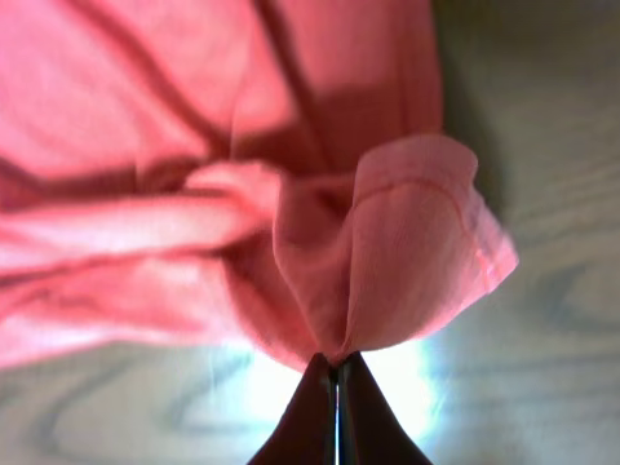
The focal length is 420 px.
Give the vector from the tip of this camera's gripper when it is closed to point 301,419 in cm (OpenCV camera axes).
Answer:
(-0.6, -0.6, -3.1)

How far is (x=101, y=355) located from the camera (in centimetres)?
27.0

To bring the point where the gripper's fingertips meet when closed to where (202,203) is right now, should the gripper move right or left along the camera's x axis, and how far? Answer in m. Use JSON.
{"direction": "left", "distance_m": 0.063}

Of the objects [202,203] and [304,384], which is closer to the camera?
[304,384]

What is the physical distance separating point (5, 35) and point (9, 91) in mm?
29

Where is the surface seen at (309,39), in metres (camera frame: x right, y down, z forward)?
(0.000, -0.096, 0.209)

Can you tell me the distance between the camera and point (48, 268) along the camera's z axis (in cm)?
26.0

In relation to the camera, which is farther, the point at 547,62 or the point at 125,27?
the point at 125,27

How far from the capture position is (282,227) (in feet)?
0.701

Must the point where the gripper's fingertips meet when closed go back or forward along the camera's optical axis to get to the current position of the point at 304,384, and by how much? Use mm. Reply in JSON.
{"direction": "back", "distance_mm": 19}

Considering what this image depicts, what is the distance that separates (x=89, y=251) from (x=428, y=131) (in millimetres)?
201

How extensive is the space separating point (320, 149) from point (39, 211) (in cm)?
16.6

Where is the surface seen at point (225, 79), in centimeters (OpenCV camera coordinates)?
(-4.3, -8.0, 22.0)

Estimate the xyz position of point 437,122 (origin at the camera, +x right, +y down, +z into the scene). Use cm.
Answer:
(6.4, -5.5, 20.6)

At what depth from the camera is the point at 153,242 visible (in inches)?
9.46

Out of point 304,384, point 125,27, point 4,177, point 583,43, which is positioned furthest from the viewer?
point 4,177

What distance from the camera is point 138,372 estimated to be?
0.268m

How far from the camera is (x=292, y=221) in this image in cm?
21.4

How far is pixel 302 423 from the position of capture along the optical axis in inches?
2.48

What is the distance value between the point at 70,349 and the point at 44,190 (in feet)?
0.330

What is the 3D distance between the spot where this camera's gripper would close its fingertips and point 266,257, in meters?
0.144

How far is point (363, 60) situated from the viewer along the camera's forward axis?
0.679ft

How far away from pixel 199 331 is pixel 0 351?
0.135 metres

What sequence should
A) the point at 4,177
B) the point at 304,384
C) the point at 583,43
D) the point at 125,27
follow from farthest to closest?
the point at 4,177 > the point at 125,27 > the point at 583,43 > the point at 304,384

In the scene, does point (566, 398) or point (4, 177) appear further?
point (4, 177)

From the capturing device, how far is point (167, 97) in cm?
22.6

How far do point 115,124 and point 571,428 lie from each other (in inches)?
12.15
